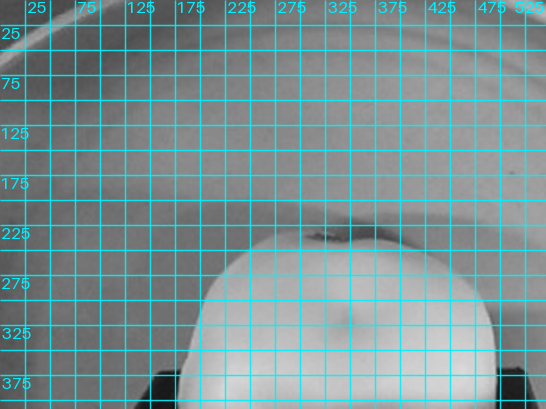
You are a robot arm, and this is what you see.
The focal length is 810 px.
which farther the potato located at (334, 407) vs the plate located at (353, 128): The plate.
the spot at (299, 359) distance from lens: 13.3cm.
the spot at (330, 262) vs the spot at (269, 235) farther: The spot at (269, 235).
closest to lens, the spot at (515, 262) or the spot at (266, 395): The spot at (266, 395).
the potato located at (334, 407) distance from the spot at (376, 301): 1.9cm.
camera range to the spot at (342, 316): 13.6cm.
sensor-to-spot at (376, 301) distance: 13.8cm.
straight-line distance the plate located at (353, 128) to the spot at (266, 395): 5.4cm.
